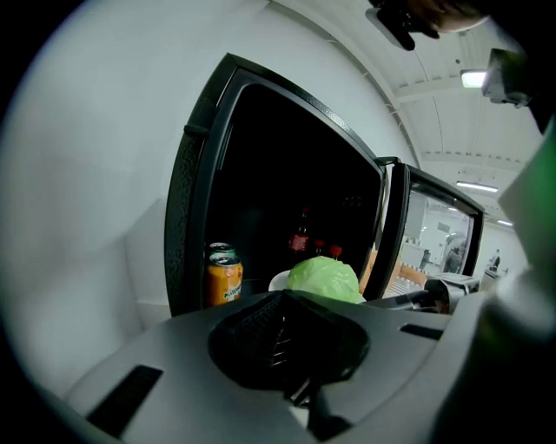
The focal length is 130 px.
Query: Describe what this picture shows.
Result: A wide-angle view from a robot or hand-held gripper shows an open black mini fridge or cabinet by a white wall, with a drink can, dark bottles with red caps and a pale green cabbage-like item.
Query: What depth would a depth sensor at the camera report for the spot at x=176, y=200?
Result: The camera is 3.4 in from the spot at x=176, y=200.
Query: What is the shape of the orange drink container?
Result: It is a cylinder.
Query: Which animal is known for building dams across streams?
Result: The beaver
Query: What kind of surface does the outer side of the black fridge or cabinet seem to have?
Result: It looks textured, with a fine, pebbly grain.
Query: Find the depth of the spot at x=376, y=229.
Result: Somewhere near 10.2 in.
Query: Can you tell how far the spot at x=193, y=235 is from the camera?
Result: About 3.8 in from the camera.
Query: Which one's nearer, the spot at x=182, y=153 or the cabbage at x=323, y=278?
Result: the spot at x=182, y=153
